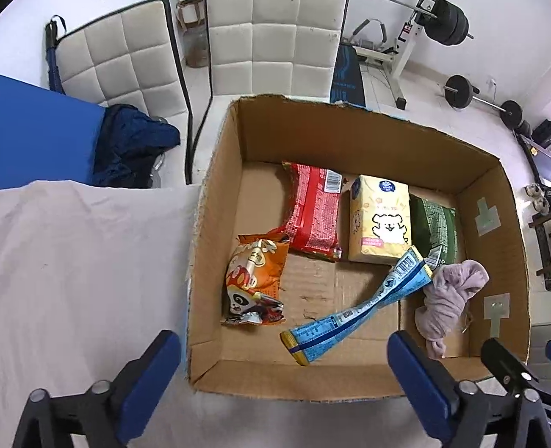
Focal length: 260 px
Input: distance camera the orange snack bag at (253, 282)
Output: The depth is 22.2 centimeters.
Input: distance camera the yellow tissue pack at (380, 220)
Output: The depth is 25.9 centimeters.
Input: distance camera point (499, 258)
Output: The depth is 22.7 centimeters.
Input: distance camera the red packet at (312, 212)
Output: The depth is 27.3 centimeters.
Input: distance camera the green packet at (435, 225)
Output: The depth is 25.9 centimeters.
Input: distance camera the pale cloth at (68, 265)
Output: The depth is 26.5 centimeters.
